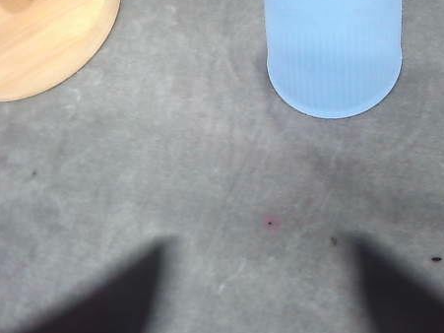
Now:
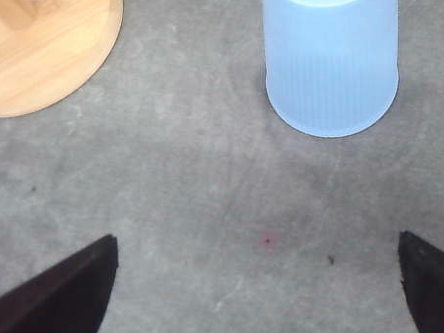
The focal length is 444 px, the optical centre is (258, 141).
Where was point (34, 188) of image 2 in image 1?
[35, 172]
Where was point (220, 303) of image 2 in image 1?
[222, 286]
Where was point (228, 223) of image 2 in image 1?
[230, 205]
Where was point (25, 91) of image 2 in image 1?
[23, 74]
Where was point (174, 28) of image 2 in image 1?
[174, 9]
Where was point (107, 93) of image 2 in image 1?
[107, 75]
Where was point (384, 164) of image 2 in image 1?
[387, 144]
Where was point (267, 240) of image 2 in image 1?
[269, 222]
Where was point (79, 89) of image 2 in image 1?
[78, 72]
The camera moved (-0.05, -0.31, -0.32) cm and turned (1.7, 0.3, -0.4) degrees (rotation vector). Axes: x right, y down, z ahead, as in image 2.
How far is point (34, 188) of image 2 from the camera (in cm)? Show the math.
Match in image 1: (35, 172)
Lens distortion: small
Without the rotation = (35, 172) rotated by (-1.7, -0.3, 0.4) degrees = (31, 184)
Disparity in y = 184 - 188 = -4 px, too small to triangulate
Estimated depth ~ 29.1 cm
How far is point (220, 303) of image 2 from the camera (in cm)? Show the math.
Match in image 1: (222, 286)
Lens distortion: small
Without the rotation = (222, 286) rotated by (-1.7, -0.3, 0.4) degrees = (218, 301)
Disparity in x = 218 - 220 = -2 px, too small to triangulate
Estimated depth ~ 24.7 cm
